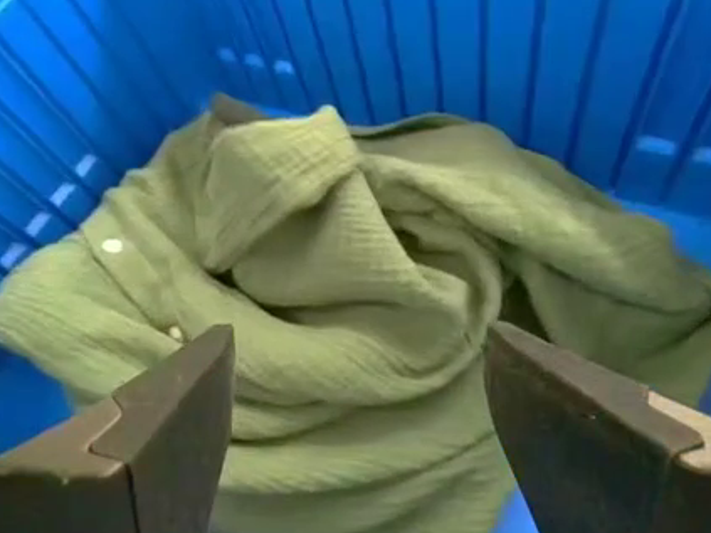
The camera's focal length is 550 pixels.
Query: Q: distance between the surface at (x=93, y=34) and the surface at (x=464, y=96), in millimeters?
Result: ~283mm.
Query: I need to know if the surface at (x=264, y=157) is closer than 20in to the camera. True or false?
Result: True.
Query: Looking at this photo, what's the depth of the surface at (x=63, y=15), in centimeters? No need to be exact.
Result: ~37cm.
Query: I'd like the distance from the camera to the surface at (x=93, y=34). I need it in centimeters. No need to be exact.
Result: ~40cm.
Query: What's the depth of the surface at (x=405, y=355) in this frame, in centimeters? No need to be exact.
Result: ~29cm.
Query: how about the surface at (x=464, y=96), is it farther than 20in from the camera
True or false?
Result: False.
